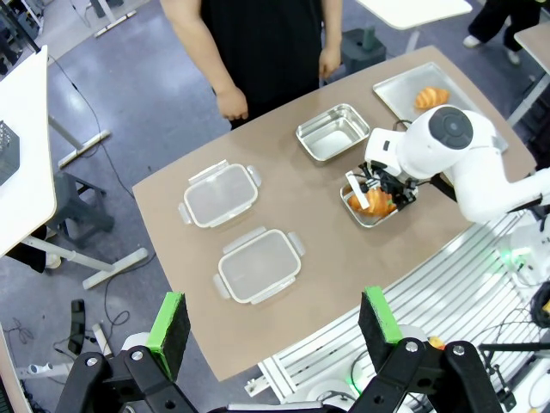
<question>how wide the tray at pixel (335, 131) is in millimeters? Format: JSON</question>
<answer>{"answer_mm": 121}</answer>
